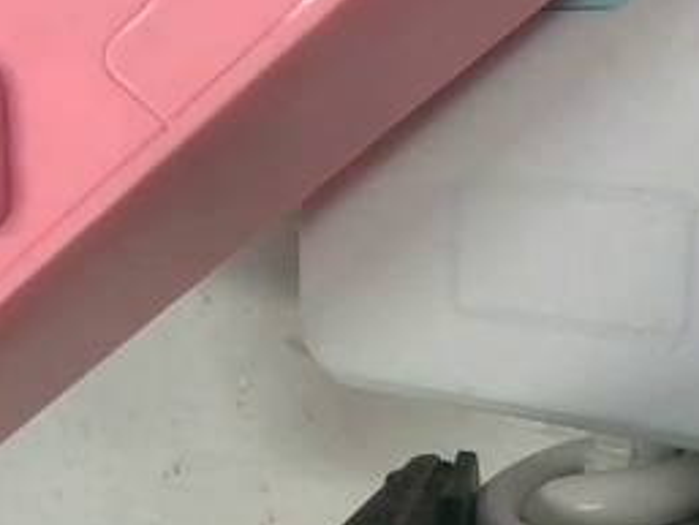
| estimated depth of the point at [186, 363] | 0.224 m |
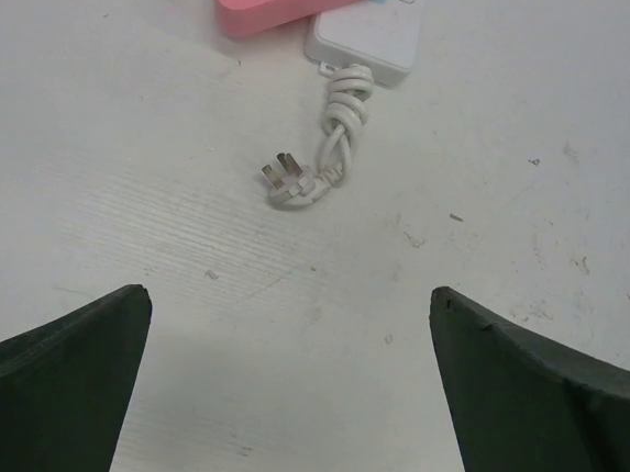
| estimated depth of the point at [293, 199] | 0.335 m |
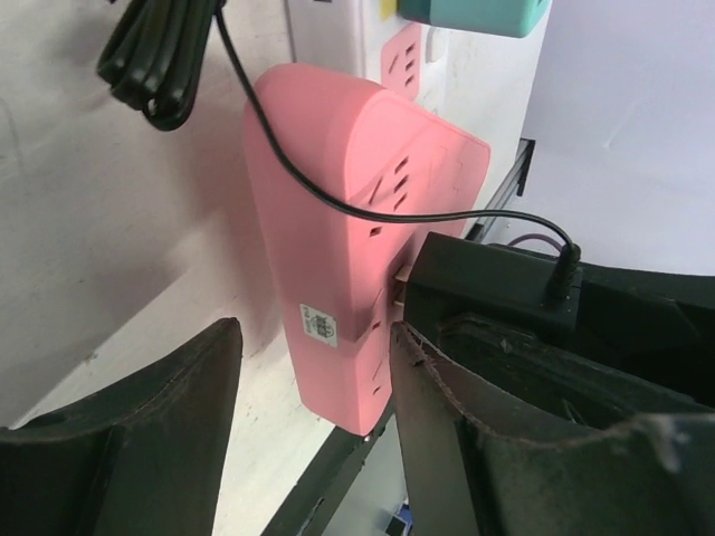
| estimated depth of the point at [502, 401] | 0.085 m |
